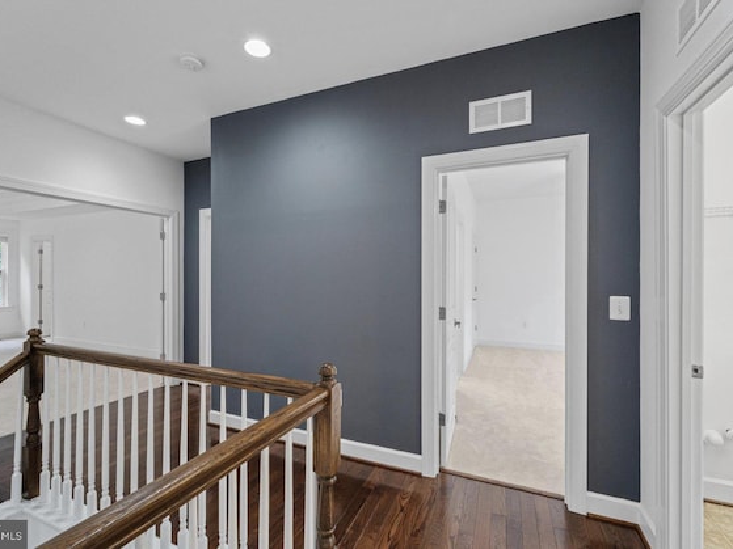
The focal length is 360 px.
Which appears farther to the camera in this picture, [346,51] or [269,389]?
[346,51]

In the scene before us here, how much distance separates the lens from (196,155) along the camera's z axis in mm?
4077

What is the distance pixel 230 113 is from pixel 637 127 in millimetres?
2892

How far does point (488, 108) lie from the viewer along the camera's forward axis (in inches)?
87.1

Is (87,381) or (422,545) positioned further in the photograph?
(87,381)

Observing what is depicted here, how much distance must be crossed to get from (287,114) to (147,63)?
3.16 feet

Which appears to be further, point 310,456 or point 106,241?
point 106,241

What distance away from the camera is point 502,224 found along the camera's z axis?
6.53 meters

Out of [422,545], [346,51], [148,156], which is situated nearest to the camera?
[422,545]

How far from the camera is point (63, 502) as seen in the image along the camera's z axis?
192cm

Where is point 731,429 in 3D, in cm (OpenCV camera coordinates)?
(200, 85, 203)

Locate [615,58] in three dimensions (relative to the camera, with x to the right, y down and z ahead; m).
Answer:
(1.33, -1.15, 1.95)

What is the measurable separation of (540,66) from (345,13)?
1151mm

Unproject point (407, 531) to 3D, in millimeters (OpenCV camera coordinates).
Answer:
(205, 1315, 1846)

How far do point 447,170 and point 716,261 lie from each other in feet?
5.16

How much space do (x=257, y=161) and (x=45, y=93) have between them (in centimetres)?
163

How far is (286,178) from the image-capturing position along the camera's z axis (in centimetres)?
283

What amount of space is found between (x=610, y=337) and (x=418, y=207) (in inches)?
51.5

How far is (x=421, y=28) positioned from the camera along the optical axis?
2040mm

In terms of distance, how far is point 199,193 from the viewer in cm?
422

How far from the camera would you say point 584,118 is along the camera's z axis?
2.01 m

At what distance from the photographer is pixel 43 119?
299cm

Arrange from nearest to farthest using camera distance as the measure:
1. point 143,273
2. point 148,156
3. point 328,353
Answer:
point 328,353, point 148,156, point 143,273
